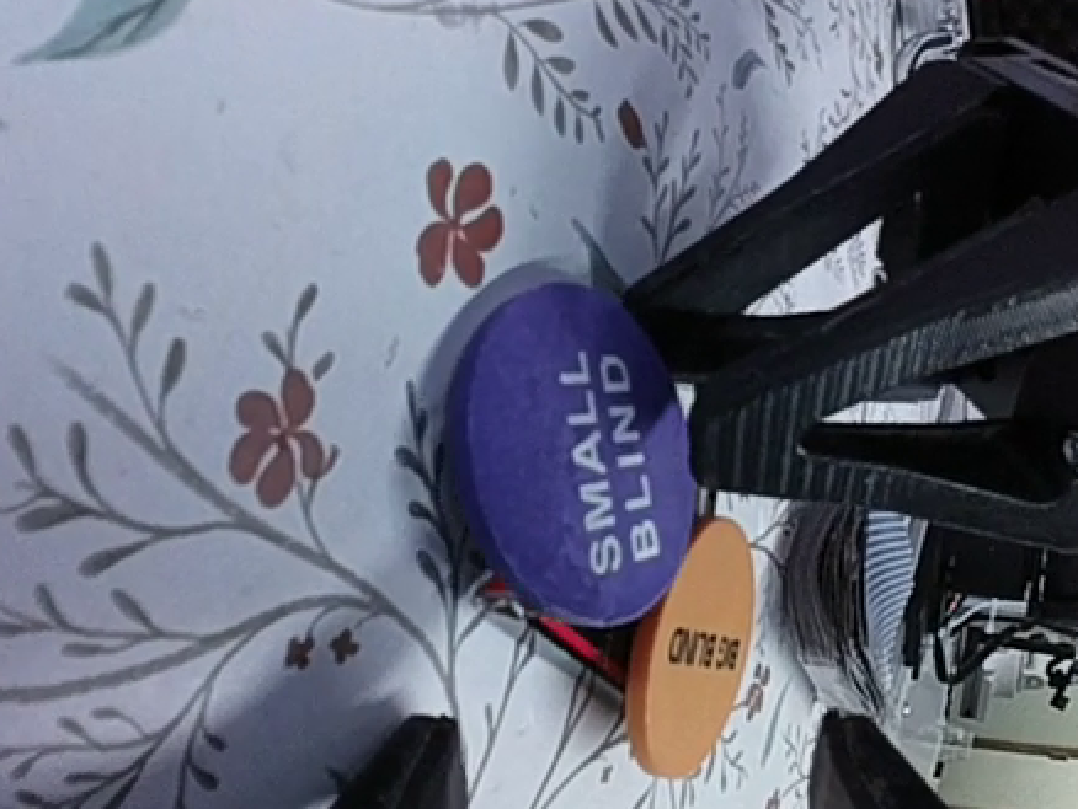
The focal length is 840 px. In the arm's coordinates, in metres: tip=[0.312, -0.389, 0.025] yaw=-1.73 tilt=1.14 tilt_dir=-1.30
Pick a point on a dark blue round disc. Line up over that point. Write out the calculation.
Dark blue round disc: at (562, 414)
Going straight down, the gripper lands at: (479, 709)
Gap right in the picture ~ 0.010 m
Gap up in the picture ~ 0.040 m
Picture right, in the arm's axes = (cos(yaw), sin(yaw)) = (cos(-1.73), sin(-1.73)) = (-0.159, -0.987)
Picture up, in the arm's axes = (-sin(yaw), cos(yaw)) = (0.987, -0.159)
Move = gap right * picture right + gap up * picture up = 0.010 * (-0.159, -0.987) + 0.040 * (0.987, -0.159) = (0.038, -0.016) m
New position = tip + move = (0.312, -0.389) + (0.038, -0.016) = (0.350, -0.405) m
Length of the move = sqrt(0.038**2 + (-0.016)**2) = 0.041 m
Lined up to begin with (within 0.02 m)? 0.041 >= 0.02, so no
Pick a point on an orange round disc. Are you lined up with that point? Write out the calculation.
Orange round disc: at (695, 638)
Going straight down, the gripper lands at: (479, 709)
Gap right in the picture ~ 0.041 m
Gap up in the picture ~ -0.003 m
Picture right, in the arm's axes = (cos(yaw), sin(yaw)) = (cos(-1.73), sin(-1.73)) = (-0.159, -0.987)
Picture up, in the arm's axes = (-sin(yaw), cos(yaw)) = (0.987, -0.159)
Move = gap right * picture right + gap up * picture up = 0.041 * (-0.159, -0.987) + (-0.003) * (0.987, -0.159) = (-0.009, -0.040) m
New position = tip + move = (0.312, -0.389) + (-0.009, -0.040) = (0.303, -0.429) m
Length of the move = sqrt((-0.009)**2 + (-0.040)**2) = 0.041 m
Lined up (within 0.02 m)? 0.041 >= 0.02, so no
